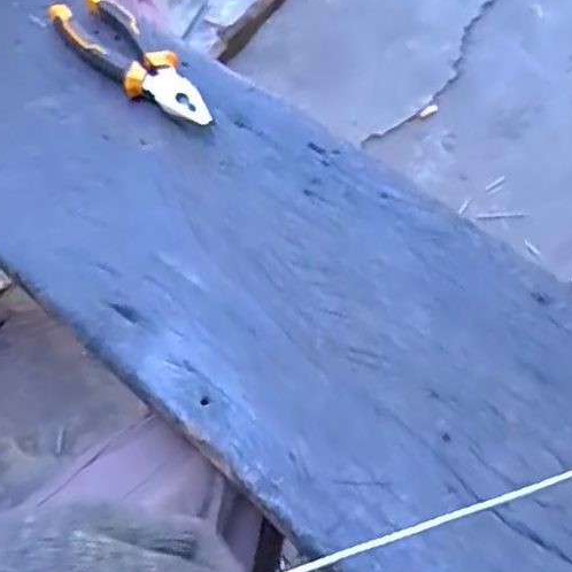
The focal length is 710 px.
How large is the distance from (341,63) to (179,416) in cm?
84.7

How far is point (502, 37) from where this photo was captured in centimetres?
117.6

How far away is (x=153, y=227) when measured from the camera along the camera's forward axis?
0.518m

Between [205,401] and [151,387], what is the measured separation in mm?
37

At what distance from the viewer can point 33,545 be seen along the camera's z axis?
0.926 ft

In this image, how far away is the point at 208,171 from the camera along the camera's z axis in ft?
1.790

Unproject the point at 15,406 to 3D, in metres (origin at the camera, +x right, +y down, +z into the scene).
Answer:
(-0.340, 0.151, 0.880)

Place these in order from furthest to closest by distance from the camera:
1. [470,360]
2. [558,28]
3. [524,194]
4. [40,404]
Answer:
[558,28]
[524,194]
[40,404]
[470,360]

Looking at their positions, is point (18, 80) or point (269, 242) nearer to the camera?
point (269, 242)

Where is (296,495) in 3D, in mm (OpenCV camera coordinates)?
(6, 124, 420)

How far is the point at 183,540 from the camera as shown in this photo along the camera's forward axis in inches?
13.03

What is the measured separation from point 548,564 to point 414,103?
0.824 metres

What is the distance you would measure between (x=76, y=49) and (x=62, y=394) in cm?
45.5

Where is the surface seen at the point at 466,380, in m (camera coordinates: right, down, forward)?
(0.114, 0.060, 0.458)

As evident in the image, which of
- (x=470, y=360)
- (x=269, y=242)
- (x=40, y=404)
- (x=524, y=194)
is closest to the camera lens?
(x=470, y=360)

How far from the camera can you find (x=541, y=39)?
1172 mm

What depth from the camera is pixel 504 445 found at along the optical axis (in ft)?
1.439

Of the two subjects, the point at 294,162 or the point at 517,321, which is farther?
the point at 294,162

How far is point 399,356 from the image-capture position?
1.530ft

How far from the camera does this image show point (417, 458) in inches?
17.04

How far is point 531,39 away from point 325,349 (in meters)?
0.904

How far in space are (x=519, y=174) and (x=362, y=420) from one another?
2.313 ft

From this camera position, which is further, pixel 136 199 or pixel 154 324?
pixel 136 199
